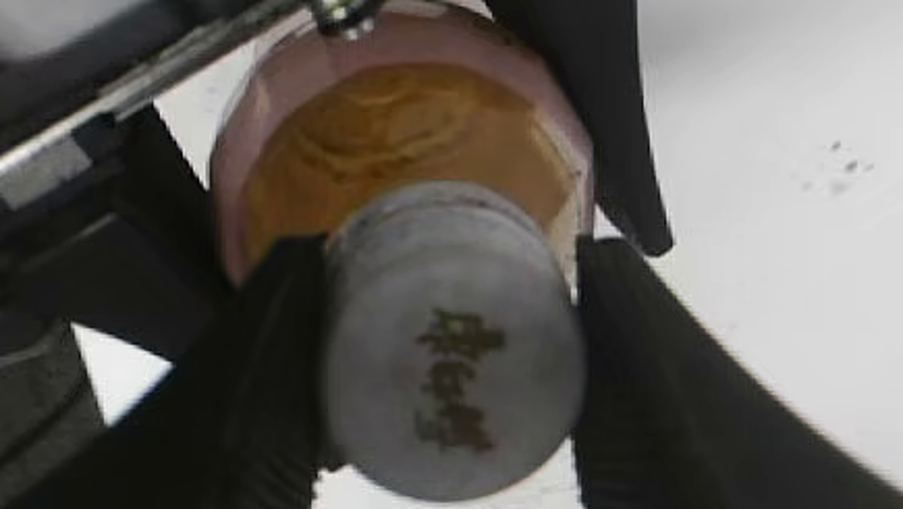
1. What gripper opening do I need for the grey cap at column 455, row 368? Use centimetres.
I'd say 2.6 centimetres.
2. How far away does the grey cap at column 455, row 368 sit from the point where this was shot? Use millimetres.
Estimated at 102 millimetres.
